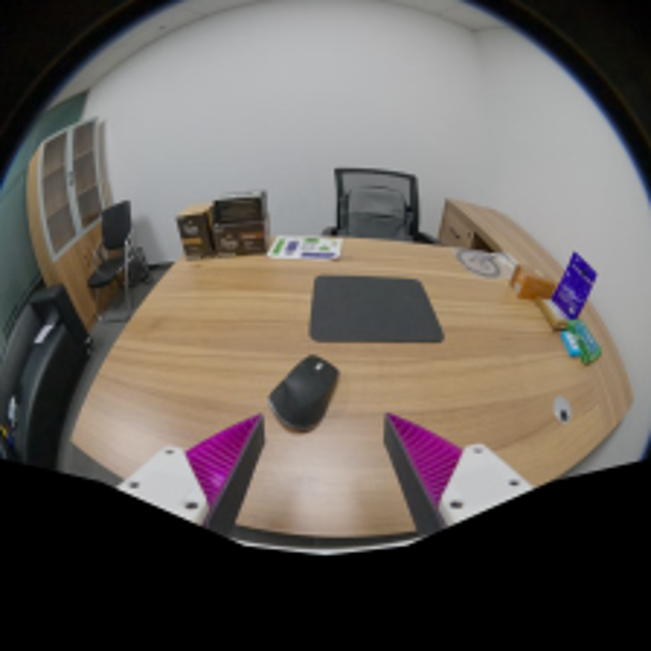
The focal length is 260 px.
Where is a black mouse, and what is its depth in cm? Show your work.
Location: (300, 399)
Endpoints: (289, 377), (324, 408)
Span in the image = √((324 - 289)² + (408 - 377)²) = 47 px
Actual span ≈ 6.2 cm
Distance = focal length · actual span / span in the image = 260 · 6.2 / 47 = 34.3 cm
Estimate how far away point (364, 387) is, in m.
0.375
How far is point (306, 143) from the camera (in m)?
1.430
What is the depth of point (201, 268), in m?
0.626
